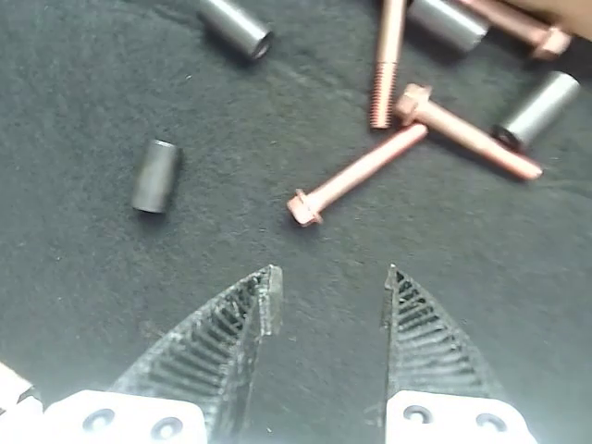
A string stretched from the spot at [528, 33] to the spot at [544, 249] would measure 10 cm.
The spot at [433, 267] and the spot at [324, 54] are 12 cm apart.
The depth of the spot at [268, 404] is 22 cm.
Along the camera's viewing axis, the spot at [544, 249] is 20 cm out.
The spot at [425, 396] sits 8 cm from the camera.
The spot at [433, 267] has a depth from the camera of 21 cm.
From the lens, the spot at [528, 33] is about 19 cm away.
